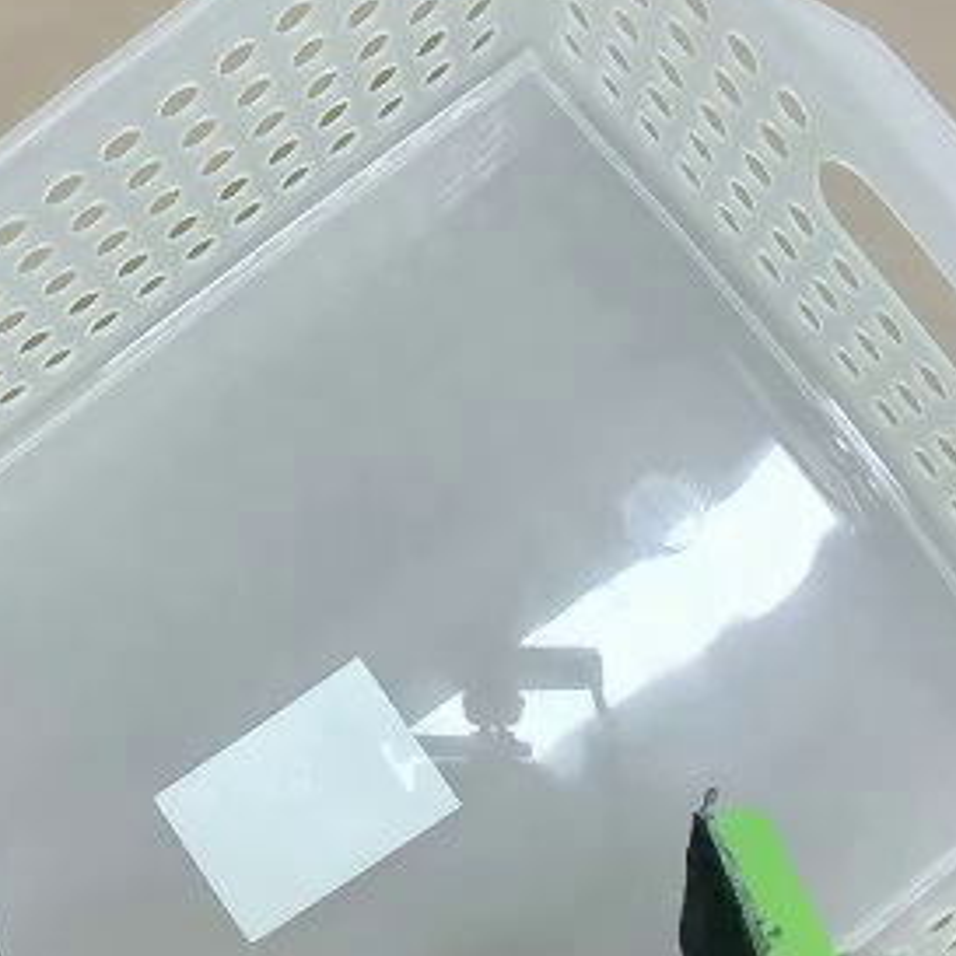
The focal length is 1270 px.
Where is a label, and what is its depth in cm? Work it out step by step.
Location: (302, 800)
Edge pixels: (199, 873), (412, 731)
Size in the image = √((412 − 199)² + (873 − 731)²) = 256 px
Real size ≈ 5.0 cm
Depth = focal length × real size ÷ size in the image = 1270 × 5.0 ÷ 256 = 24.8 cm
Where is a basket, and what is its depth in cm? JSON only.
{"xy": [222, 173], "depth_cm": 22.8}
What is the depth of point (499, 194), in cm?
25.1
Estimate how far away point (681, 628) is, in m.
0.235
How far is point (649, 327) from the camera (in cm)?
24.3
